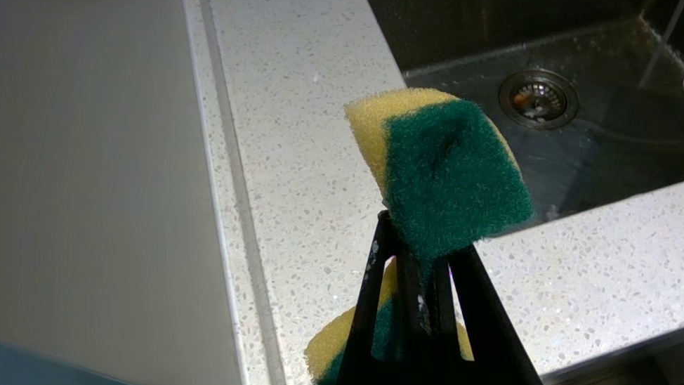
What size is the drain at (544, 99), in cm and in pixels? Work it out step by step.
Actual size ≈ 12.1 cm
Edges: (498, 99), (577, 99)
Size in pixels = 577 - 498 = 79 px
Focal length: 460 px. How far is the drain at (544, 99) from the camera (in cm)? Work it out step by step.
Depth = focal length × actual size / size in pixels = 460 × 12.1 / 79 = 70.5 cm
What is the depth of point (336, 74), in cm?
42.2
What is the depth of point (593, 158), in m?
0.645
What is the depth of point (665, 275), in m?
0.314
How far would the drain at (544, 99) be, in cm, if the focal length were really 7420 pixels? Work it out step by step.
Depth = focal length × actual size / size in pixels = 7420 × 12.1 / 79 = 1136.5 cm
